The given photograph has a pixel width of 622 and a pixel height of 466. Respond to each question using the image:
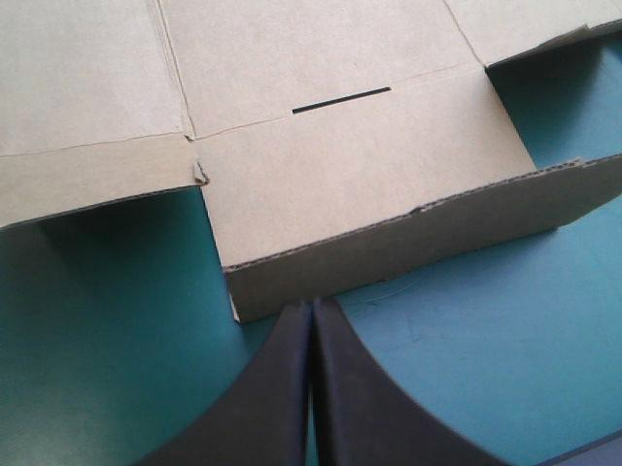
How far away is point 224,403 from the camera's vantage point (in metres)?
0.074

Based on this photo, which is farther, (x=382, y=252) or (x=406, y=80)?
(x=406, y=80)

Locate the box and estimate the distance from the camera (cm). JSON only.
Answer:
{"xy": [291, 49], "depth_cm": 29.2}

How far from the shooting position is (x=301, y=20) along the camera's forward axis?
0.301 metres

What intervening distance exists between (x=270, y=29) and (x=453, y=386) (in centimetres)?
22.5

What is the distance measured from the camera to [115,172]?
8.07 inches

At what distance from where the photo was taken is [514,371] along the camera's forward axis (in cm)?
22.9

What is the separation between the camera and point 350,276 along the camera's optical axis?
21.0 cm

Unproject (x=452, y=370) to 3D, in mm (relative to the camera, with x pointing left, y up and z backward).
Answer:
(-68, -76, -227)

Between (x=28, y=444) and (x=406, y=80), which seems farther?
(x=406, y=80)

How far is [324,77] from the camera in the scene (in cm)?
28.6

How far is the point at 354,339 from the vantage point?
0.312ft

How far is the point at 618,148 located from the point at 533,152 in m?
0.050

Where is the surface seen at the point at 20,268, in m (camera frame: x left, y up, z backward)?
(0.138, -0.029, -0.234)

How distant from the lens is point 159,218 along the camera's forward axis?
0.247 metres

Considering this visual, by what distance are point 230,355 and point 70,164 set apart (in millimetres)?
114

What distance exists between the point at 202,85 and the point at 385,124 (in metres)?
0.108

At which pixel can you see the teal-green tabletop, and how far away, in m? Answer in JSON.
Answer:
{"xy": [86, 339], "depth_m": 0.223}
